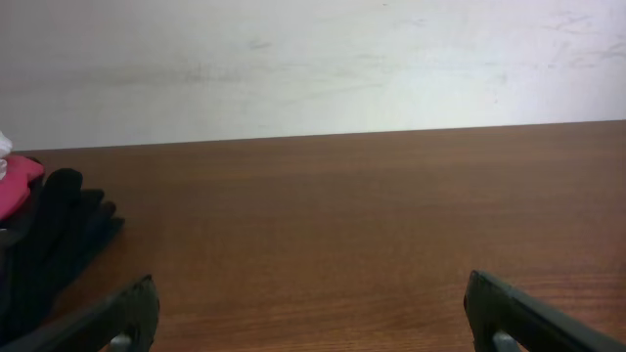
- the white cloth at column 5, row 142 lateral offset relative to the gripper: left by 11.4 inches
- approach-axis distance from fingertips to the white cloth: 8.2 inches
